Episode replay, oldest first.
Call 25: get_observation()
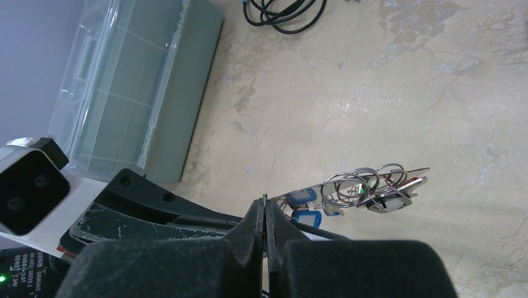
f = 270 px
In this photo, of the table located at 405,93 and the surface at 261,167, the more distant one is the surface at 261,167.
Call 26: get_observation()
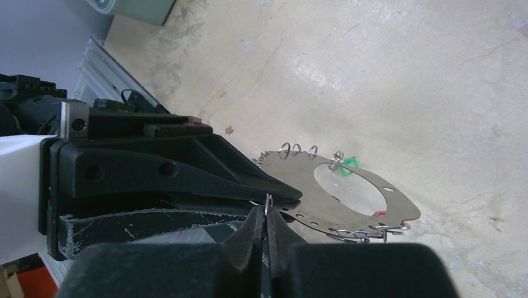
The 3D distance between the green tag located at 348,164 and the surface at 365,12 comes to 19.7 cm.
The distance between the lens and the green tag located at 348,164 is 35.7 cm.
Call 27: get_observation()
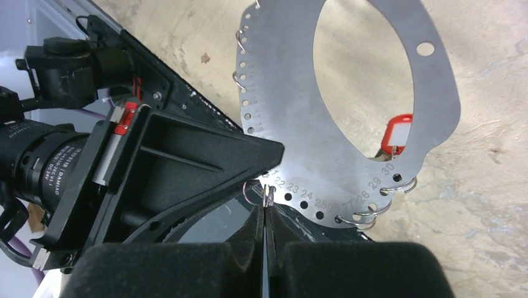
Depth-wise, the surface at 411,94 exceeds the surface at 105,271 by 24.9 cm.
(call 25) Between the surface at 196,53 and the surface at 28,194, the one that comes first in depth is the surface at 28,194.
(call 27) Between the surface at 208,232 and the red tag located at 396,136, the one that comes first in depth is the red tag located at 396,136.
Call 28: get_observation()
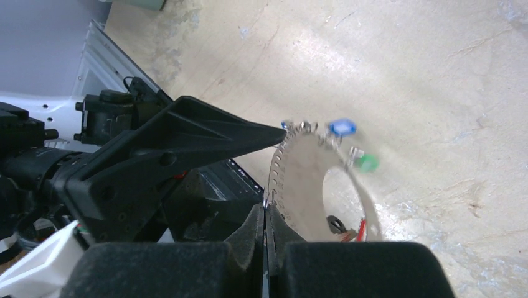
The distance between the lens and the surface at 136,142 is 14.9 cm.
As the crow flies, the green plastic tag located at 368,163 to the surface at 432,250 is 13.2 cm.
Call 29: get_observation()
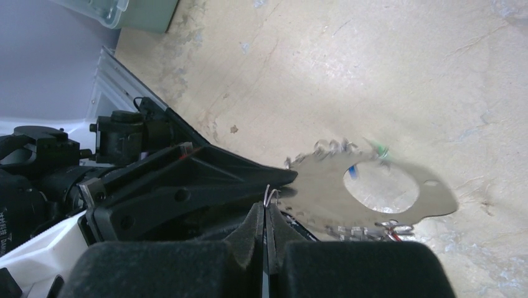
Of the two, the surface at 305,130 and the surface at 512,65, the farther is the surface at 305,130.
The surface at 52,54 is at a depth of 57.3 cm.
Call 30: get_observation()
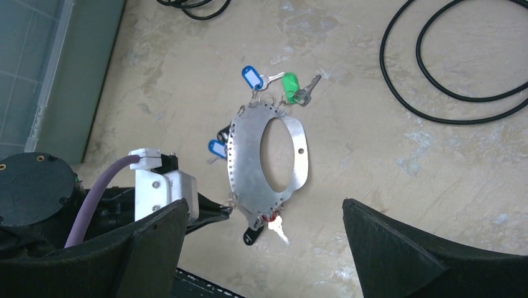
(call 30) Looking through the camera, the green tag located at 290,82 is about 41.3 cm away.
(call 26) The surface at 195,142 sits 17.5 cm from the camera.
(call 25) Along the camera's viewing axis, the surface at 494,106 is 29.4 cm out.
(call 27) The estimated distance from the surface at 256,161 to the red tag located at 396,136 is 7.6 cm.
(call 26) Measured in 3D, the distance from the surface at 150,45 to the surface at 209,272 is 58.6 cm.
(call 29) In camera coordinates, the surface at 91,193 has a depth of 14.6 cm.
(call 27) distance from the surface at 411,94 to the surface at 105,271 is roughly 31.0 cm
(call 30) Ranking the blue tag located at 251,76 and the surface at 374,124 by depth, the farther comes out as the blue tag located at 251,76.
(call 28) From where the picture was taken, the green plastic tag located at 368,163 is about 36.0 cm away.
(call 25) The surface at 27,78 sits 51.6 cm from the camera.
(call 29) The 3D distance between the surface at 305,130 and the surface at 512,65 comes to 24.4 cm.
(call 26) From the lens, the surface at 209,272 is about 3.2 cm away.
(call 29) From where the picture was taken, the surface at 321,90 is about 38.6 cm away.
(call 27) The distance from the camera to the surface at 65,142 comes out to 17.0 cm.
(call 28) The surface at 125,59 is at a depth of 57.0 cm.
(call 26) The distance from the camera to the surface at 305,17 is 37.8 cm.
